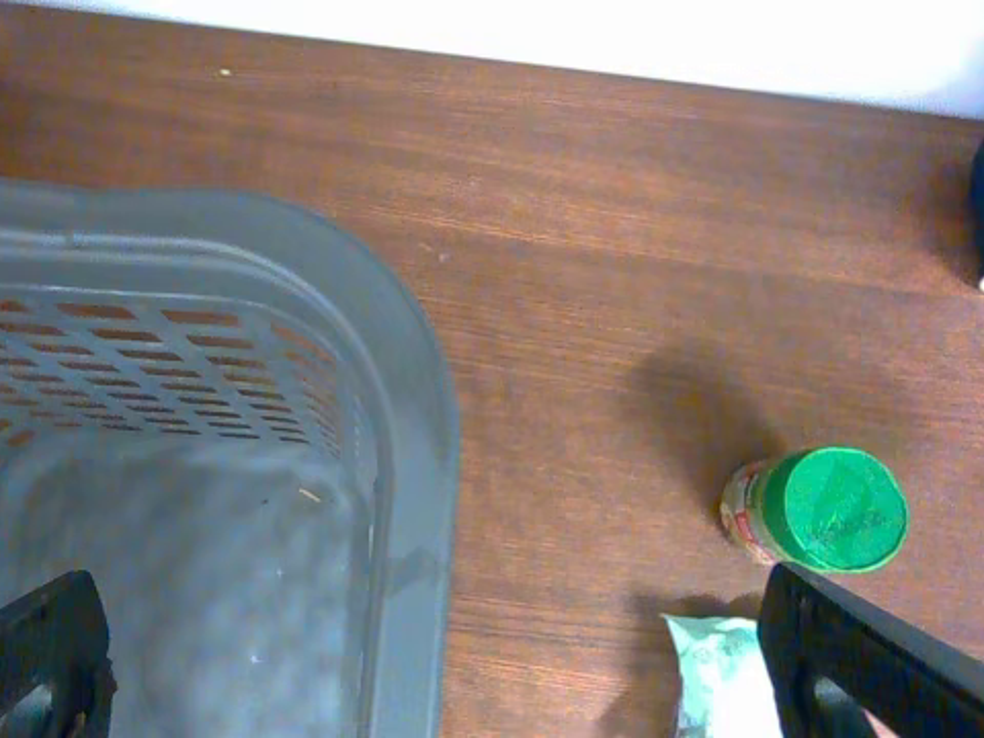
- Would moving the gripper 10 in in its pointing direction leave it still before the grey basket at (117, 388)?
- No
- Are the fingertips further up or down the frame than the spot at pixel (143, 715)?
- Up
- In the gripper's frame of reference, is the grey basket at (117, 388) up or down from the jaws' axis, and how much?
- 3.0 in down
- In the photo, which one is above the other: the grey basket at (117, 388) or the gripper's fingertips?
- The grey basket at (117, 388)
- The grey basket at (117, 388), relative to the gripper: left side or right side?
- Left
